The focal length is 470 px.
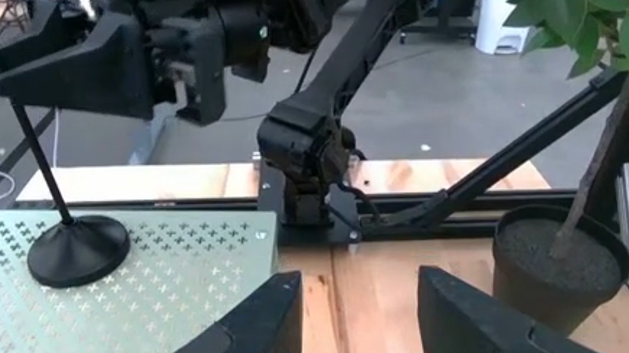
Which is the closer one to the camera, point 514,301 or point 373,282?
point 514,301

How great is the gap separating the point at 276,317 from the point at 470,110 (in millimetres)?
2878

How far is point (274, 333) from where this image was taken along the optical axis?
70 millimetres

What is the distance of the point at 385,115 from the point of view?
270.8cm

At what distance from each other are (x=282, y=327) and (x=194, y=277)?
26.1 centimetres

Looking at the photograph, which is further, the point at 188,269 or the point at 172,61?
the point at 188,269

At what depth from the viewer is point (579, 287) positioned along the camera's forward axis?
1.273 feet

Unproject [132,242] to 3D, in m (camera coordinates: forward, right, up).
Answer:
(0.349, -0.136, -0.049)

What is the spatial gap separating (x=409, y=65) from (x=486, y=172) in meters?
2.933

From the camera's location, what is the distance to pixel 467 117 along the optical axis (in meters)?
2.683

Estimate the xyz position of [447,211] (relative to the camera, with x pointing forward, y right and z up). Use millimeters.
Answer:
(554, 159, -43)

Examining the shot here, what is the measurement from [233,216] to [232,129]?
7.311 feet

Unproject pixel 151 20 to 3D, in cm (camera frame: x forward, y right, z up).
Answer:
(26.0, -8.8, 8.4)

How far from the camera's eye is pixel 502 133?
254.1 cm

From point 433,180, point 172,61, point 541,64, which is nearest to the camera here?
point 172,61

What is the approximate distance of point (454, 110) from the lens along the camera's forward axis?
109.01 inches

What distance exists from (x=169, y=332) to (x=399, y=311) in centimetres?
27.3

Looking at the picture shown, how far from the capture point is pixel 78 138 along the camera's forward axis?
2.472 metres

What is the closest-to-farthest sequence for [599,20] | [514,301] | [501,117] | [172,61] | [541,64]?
[172,61] → [599,20] → [514,301] → [501,117] → [541,64]

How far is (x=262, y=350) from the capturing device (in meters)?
0.065

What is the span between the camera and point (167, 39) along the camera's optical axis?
0.255 m

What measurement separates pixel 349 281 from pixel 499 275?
16.0cm

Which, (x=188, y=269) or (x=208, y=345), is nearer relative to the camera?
(x=208, y=345)
